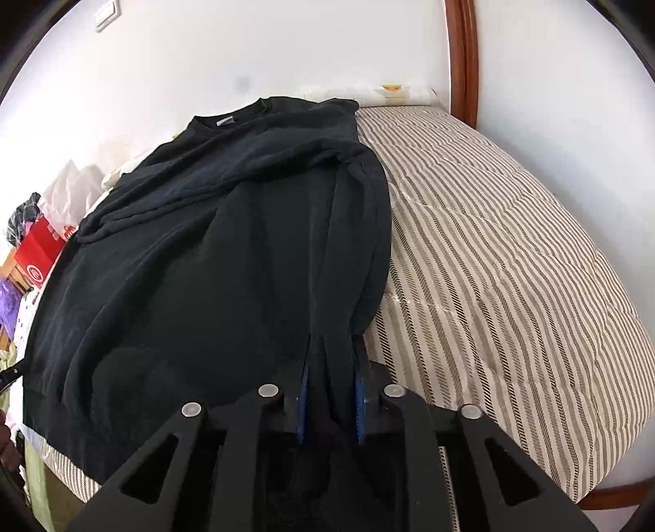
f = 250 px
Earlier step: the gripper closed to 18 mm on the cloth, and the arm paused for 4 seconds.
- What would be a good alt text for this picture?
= A robot gripper holds a dark long-sleeved garment over a striped bed.
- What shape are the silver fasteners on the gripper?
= They are round, like small discs.
- Going by depth from the camera, is the striped bed at <491, 245> the nearer one relative to the point at <401, 92>? Answer yes or no.
= yes
- How far is the point at <401, 92> from the striped bed at <491, 245>? (Unit: centimeters) A rough figure will do.
= 45
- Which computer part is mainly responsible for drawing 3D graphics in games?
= The graphics card (GPU)
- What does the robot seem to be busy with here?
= Folding or arranging clothing
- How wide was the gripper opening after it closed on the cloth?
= 18 mm
